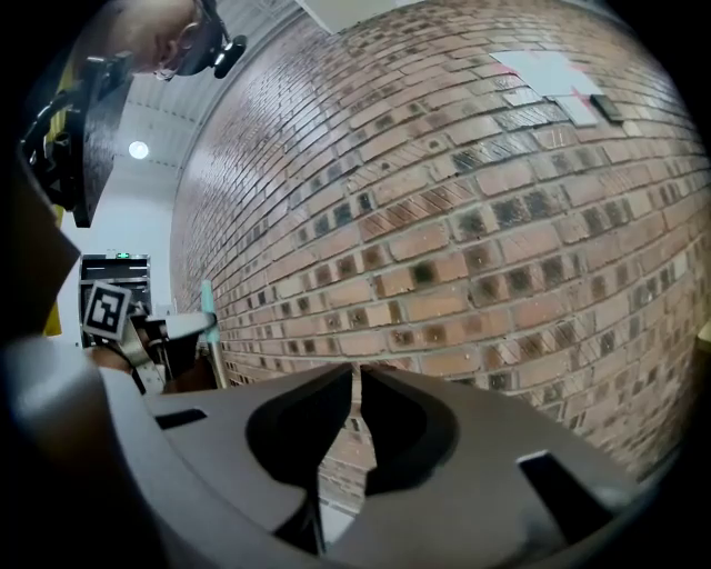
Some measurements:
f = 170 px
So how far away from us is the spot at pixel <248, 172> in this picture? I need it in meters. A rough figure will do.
0.60 meters.
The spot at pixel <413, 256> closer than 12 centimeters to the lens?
No.
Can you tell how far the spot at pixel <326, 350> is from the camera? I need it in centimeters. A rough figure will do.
41 centimeters.
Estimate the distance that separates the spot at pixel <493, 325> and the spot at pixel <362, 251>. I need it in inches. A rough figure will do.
11 inches.
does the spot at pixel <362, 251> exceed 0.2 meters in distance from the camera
Yes.
